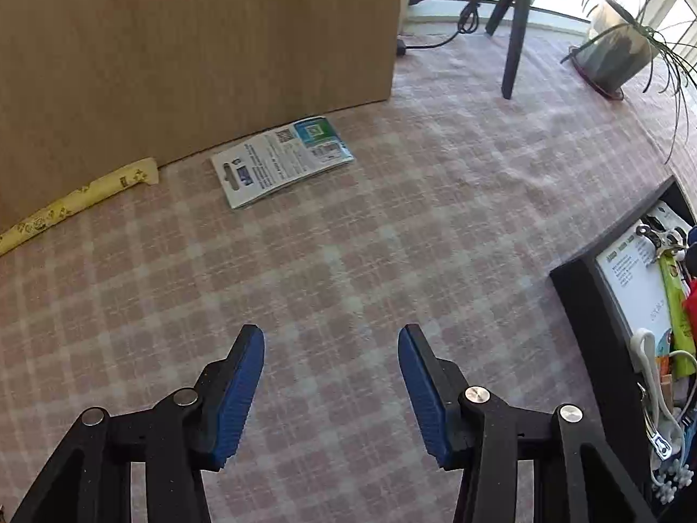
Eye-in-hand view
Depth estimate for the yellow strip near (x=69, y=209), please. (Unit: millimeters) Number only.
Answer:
237
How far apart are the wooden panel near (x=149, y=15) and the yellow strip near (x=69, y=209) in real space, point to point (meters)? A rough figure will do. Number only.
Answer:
0.19
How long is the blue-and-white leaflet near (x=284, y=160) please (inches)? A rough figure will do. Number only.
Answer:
4
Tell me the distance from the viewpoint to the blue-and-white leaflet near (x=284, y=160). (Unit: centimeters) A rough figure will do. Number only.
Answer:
27
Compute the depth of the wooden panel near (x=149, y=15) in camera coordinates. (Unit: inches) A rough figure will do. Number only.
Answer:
6
